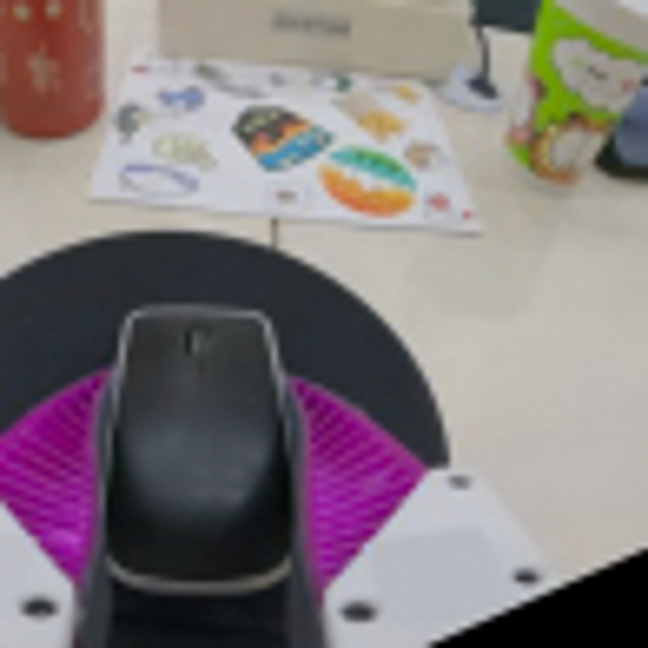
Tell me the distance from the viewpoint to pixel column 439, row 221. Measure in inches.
12 in

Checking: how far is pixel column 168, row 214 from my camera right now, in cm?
27 cm

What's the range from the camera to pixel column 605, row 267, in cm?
32 cm

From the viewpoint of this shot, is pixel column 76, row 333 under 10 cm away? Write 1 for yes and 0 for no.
0

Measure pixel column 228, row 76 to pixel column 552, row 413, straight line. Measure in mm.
283 mm

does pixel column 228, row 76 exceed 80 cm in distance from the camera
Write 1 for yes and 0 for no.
0

